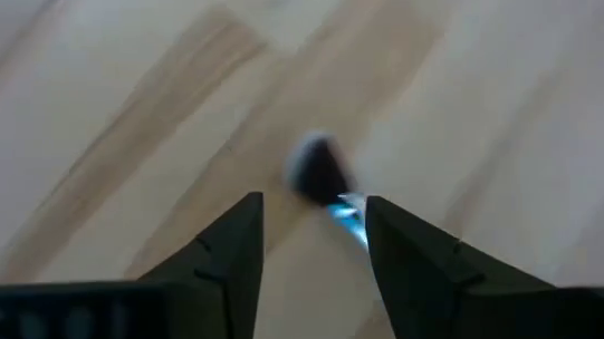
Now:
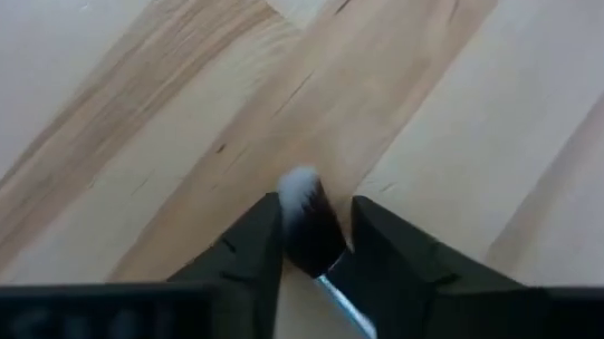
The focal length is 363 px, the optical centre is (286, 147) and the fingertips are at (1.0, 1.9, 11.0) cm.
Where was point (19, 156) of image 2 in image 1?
[76, 160]
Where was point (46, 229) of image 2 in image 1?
[95, 213]
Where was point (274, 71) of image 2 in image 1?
[273, 85]
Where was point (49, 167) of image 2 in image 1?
[99, 166]
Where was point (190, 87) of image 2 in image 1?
[209, 100]
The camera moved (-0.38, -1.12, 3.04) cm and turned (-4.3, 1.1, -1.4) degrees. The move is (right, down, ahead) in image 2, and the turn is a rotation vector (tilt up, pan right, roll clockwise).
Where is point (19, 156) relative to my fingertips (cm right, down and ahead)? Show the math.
In image 1: (76, 160)
Lens distortion: small
Without the rotation = (76, 160) rotated by (4.3, -1.1, 1.4) degrees = (67, 127)
Disparity in x = 67 − 19 = 48 px
Pixels from centre = 67 − 286 = -219 px
Depth = (focal length × move right − pixels from centre × move ahead) / disparity = (363 × (-0.38) − (-219) × 3.04) / 48 = (-137.94 − (-665.76)) / 48 = 527.82 / 48 = 11.0 cm
Right of the camera = (x − centre x) × depth / focal length = (19 − 286) × 11.0 / 363 = -8.1 cm
Down from the camera = (y − centre y) × depth / focal length = (156 − 147) × 11.0 / 363 = 0.3 cm
Offset = (right, down, depth) − fingertips = (-8.1, 0.3, 11.0) − (1.0, 1.9, 11.0) = (-9.1, -1.6, 0.0) cm
If I closed now, would that point be between the fingertips? no
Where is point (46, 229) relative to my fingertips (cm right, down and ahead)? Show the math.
In image 1: (95, 213)
Lens distortion: small
Without the rotation = (95, 213) rotated by (4.3, -1.1, 1.4) degrees = (87, 181)
Disparity in y = 181 − 229 = -48 px
Pixels from centre = 181 − 147 = 34 px
Depth = (focal length × move down − pixels from centre × move ahead) / disparity = (363 × (-1.12) − 34 × 3.04) / (-48) = (-406.56 − 103.36) / (-48) = -509.92 / (-48) = 10.6 cm
Right of the camera = (x − centre x) × depth / focal length = (46 − 286) × 10.6 / 363 = -7.0 cm
Down from the camera = (y − centre y) × depth / focal length = (229 − 147) × 10.6 / 363 = 2.4 cm
Offset = (right, down, depth) − fingertips = (-7.0, 2.4, 10.6) − (1.0, 1.9, 11.0) = (-8.0, 0.5, -0.4) cm
If I closed now, would that point be between the fingertips? no
